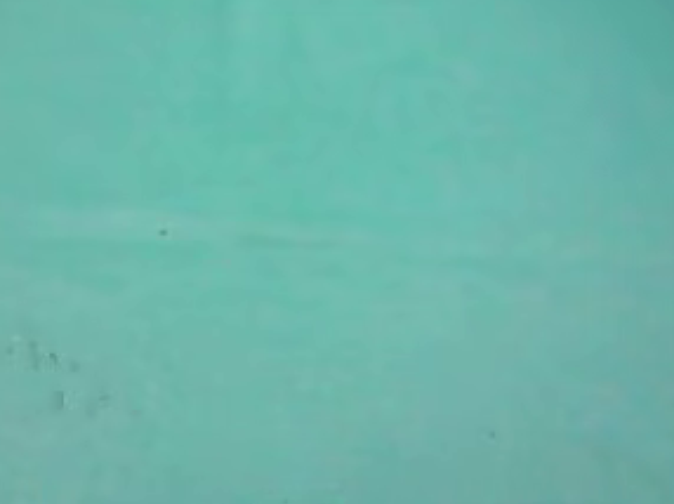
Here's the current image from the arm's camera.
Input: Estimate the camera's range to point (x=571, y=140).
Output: 44.0 centimetres
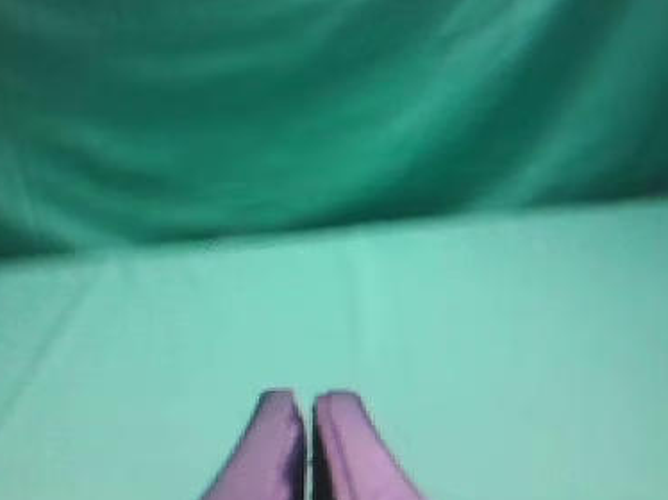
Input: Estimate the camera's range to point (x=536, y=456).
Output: 46.2 centimetres
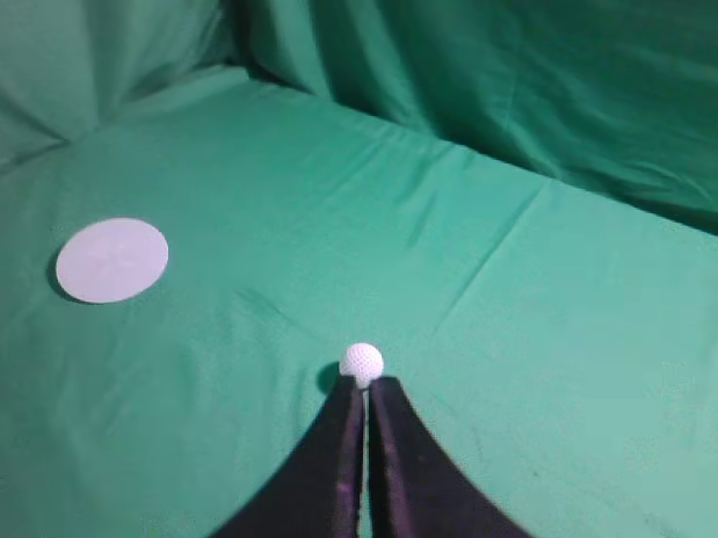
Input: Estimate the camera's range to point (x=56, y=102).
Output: 75.4 centimetres
